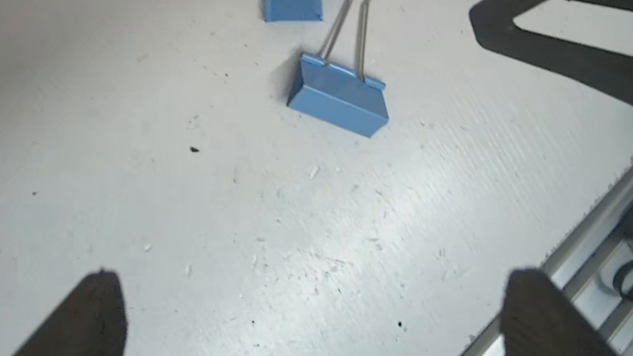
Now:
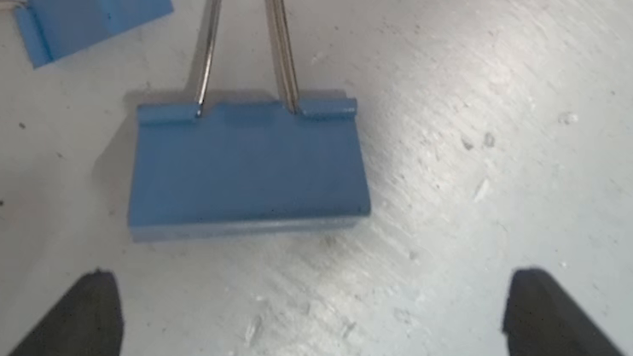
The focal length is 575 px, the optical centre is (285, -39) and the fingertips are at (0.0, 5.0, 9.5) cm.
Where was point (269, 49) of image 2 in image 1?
[354, 50]
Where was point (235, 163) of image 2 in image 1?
[335, 88]
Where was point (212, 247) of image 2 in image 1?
[308, 127]
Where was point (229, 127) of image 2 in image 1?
[334, 77]
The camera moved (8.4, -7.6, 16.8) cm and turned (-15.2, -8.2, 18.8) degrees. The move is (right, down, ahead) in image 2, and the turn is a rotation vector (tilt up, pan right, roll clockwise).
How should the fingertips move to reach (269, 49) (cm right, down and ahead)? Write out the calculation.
Same point in image 1: (354, 50)
Lens distortion: small
Corrected for the turn = (354, 50) rotated by (15.2, 8.2, -18.8) degrees = (439, -142)
Shift in y = -142 - 49 = -191 px
Pixels from centre = -142 - (-39) = -103 px
Depth = (focal length * move down - pixels from centre * move ahead) / shift = (575 * (-7.6) - (-103) * 16.8) / (-191) = (-4370 - (-1730.4)) / (-191) = -2639.6 / (-191) = 13.8 cm
Right of the camera = (x - centre x) * depth / focal length = (269 - 285) * 13.8 / 575 = -0.4 cm
Down from the camera = (y - centre y) * depth / focal length = (49 - (-39)) * 13.8 / 575 = 2.1 cm
Offset = (right, down, depth) - fingertips = (-0.4, 2.1, 13.8) - (0.0, 5.0, 9.5) = (-0.4, -2.9, 4.3) cm
Between the fingers? no
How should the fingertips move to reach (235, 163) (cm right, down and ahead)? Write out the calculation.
Same point in image 1: (335, 88)
Lens distortion: small
Corrected for the turn = (335, 88) rotated by (15.2, 8.2, -18.8) degrees = (431, -99)
Shift in y = -99 - 163 = -262 px
Pixels from centre = -99 - (-39) = -60 px
Depth = (focal length * move down - pixels from centre * move ahead) / shift = (575 * (-7.6) - (-60) * 16.8) / (-262) = (-4370 - (-1008)) / (-262) = -3362 / (-262) = 12.8 cm
Right of the camera: about -1.1 cm
Down from the camera: about 4.2 cm
Offset = (right, down, depth) - fingertips = (-1.1, 4.2, 12.8) - (0.0, 5.0, 9.5) = (-1.1, -0.8, 3.3) cm
Between the fingers? no
